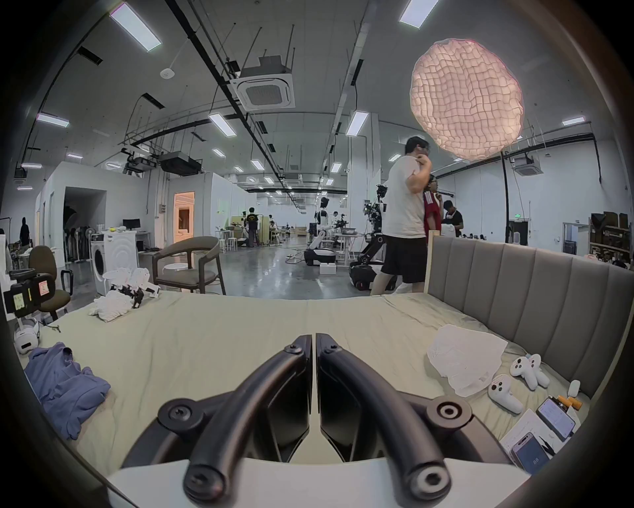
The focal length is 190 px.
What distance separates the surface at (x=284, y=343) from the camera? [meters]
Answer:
0.564 meters
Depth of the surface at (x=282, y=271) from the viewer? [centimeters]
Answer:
370.6 centimeters
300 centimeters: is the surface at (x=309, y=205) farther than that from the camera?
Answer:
yes
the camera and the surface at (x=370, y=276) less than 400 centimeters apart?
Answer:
yes
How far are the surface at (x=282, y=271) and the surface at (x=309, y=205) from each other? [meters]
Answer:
4.814 meters
